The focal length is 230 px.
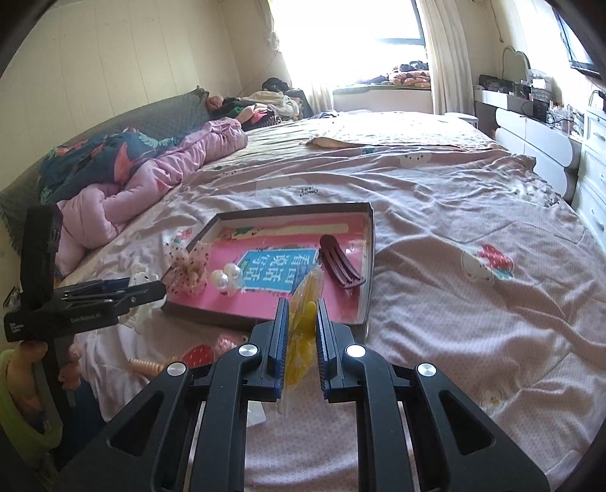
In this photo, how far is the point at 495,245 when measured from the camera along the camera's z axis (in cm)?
24.9

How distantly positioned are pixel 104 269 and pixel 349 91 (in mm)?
2877

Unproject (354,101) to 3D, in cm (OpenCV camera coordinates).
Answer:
(64.2, -175.1, 233.2)

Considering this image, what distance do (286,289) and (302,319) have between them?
18.9 centimetres

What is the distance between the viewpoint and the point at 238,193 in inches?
24.16

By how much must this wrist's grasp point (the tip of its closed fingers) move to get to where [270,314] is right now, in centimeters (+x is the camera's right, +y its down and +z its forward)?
(-3.7, 4.4, 14.4)

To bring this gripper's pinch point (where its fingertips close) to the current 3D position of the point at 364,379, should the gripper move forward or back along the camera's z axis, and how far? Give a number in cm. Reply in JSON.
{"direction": "back", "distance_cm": 6.8}

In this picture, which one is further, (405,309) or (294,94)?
(294,94)

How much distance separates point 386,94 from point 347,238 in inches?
105.54

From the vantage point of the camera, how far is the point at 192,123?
176.1 centimetres

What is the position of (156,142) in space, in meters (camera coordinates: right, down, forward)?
(-0.688, -0.509, 0.872)

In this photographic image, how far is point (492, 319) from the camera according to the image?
0.591 feet

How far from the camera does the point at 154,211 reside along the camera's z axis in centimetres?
73.5

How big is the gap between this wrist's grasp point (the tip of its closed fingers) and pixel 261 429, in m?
0.133

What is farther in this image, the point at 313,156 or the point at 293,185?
the point at 313,156

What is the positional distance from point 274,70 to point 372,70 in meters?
1.229

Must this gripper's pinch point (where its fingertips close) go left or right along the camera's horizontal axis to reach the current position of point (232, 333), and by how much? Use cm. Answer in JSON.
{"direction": "left", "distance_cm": 8.2}

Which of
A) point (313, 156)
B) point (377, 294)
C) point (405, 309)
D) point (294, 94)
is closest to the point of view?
point (405, 309)

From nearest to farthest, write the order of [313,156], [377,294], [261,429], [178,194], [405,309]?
1. [261,429]
2. [405,309]
3. [377,294]
4. [313,156]
5. [178,194]

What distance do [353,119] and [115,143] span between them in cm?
128.6

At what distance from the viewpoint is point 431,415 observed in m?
0.043

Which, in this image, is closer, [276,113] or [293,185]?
[293,185]

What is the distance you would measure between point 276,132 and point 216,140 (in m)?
0.486

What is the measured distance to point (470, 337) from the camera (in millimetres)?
175

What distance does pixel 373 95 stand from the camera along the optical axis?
2.208 m

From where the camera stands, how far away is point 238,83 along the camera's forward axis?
247.1 cm

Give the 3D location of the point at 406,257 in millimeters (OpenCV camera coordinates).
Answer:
(137, 12, 281)
